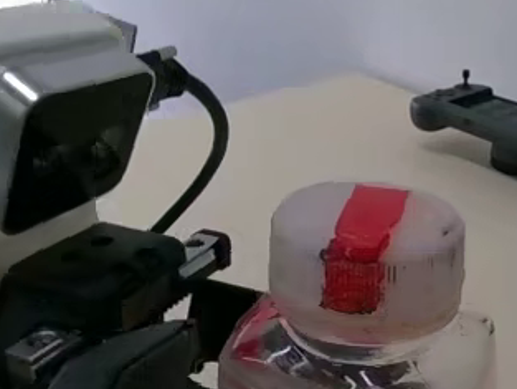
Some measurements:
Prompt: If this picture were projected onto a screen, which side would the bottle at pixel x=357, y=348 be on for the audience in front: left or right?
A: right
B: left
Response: A

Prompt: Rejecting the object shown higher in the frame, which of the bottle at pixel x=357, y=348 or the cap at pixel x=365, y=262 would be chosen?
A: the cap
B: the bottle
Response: B

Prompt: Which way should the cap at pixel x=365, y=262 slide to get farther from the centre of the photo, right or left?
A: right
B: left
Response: A

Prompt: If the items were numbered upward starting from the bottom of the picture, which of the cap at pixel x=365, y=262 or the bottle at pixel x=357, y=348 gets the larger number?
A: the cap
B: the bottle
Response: A

